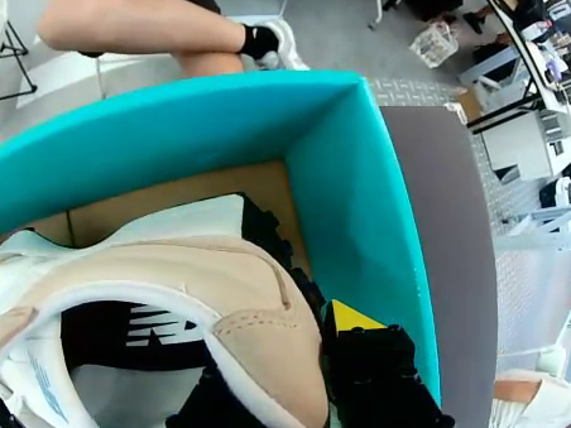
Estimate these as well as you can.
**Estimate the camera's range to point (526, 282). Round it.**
approx. 61 inches

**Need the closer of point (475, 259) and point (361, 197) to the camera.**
point (361, 197)

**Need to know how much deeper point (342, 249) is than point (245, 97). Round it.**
approx. 3 inches

